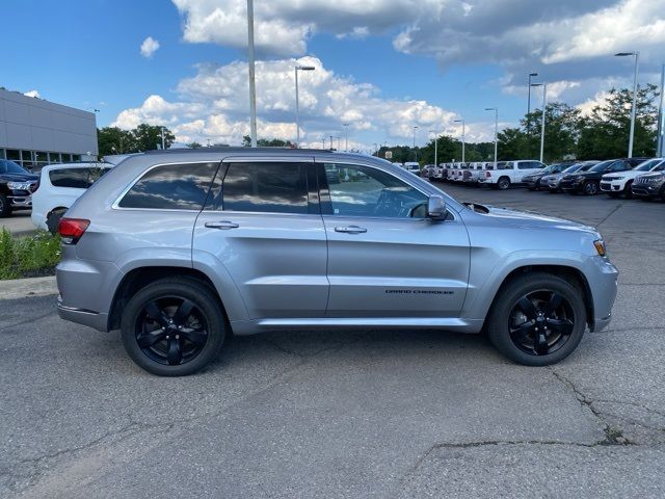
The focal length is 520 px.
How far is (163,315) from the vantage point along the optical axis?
416 centimetres

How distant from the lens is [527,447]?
319 cm

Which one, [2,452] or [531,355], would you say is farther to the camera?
[531,355]

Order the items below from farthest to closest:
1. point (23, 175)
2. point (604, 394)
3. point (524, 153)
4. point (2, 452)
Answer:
1. point (524, 153)
2. point (23, 175)
3. point (604, 394)
4. point (2, 452)

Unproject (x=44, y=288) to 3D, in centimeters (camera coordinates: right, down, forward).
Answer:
(-378, 51, 685)

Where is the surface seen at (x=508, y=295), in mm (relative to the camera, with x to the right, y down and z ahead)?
(1439, 378, 4270)

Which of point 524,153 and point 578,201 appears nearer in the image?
point 578,201

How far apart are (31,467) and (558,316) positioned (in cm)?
398

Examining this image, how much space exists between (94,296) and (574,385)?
12.5 feet

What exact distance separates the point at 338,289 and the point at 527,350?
1717 millimetres

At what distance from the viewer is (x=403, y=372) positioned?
14.1ft

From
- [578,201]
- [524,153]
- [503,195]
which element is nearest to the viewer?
[578,201]

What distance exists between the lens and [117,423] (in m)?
3.53

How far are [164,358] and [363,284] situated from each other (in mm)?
1717

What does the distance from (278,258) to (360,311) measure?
78cm

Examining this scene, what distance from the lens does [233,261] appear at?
404 centimetres

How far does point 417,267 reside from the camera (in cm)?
414

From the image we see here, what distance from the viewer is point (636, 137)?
140 feet

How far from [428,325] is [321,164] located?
1577mm

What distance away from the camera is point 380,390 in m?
3.98

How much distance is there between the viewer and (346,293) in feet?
13.5

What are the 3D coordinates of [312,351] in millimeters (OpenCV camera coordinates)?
(-186, 941, 4805)
